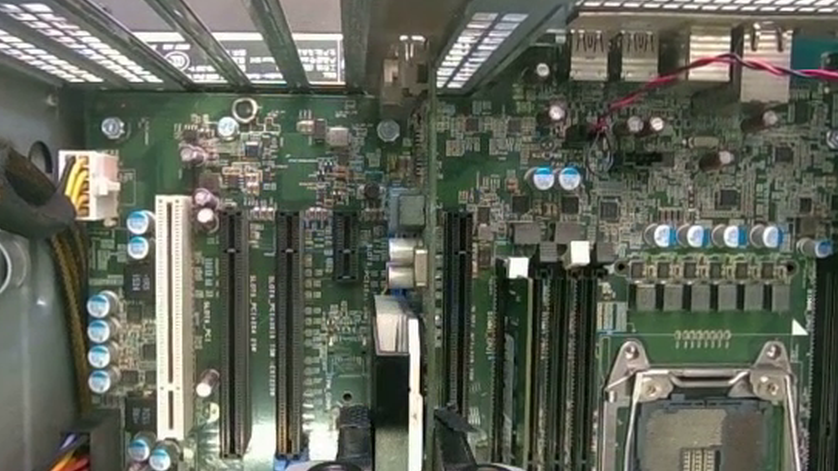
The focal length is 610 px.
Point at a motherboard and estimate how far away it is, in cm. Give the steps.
Position in the image: (608, 284)
Endpoints: (90, 304), (813, 321)
Apparent size = sqrt((813 - 90)^2 + (321 - 304)^2) = 723 px
Real size ≈ 27.1 cm
Distance = focal length * real size / apparent size = 610 * 27.1 / 723 = 22.9 cm
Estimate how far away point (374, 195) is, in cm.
22.4
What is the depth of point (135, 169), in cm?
22.1
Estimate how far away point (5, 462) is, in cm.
18.4
